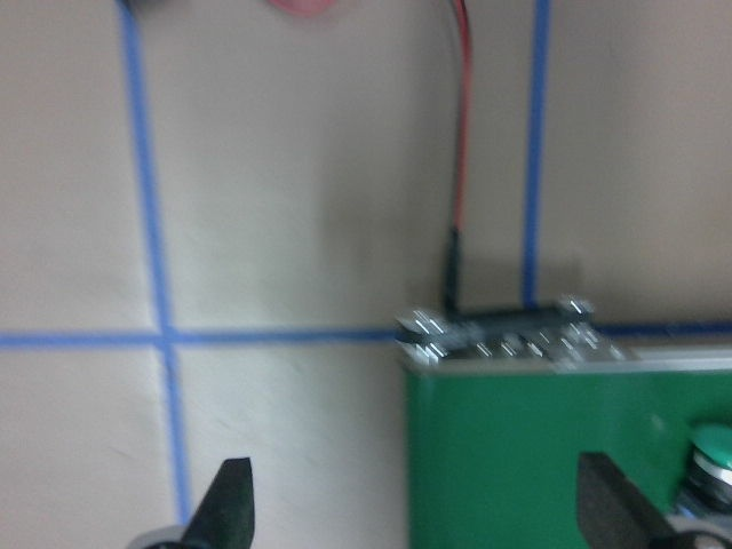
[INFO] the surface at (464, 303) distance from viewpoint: 36.6 cm
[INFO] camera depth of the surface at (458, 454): 31.3 cm
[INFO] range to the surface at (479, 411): 30.9 cm
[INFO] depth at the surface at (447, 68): 33.7 cm
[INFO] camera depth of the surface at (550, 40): 33.9 cm
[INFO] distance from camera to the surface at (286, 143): 33.7 cm
